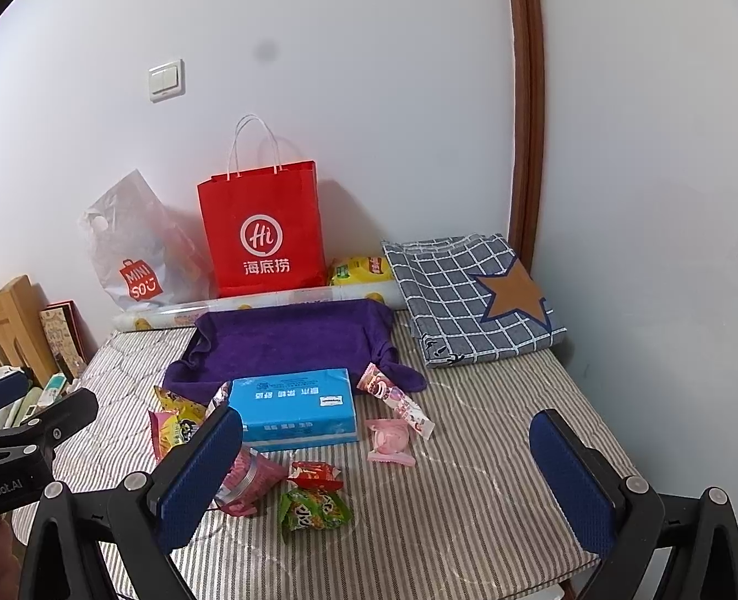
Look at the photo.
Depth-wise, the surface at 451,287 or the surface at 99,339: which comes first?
The surface at 451,287.

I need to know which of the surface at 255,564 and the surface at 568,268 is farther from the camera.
The surface at 568,268.

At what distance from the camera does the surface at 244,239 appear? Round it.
Around 0.62 m.

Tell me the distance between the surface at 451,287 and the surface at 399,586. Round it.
Around 0.51 m.

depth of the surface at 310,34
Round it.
Around 0.54 m.

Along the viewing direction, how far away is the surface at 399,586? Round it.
Around 0.23 m.

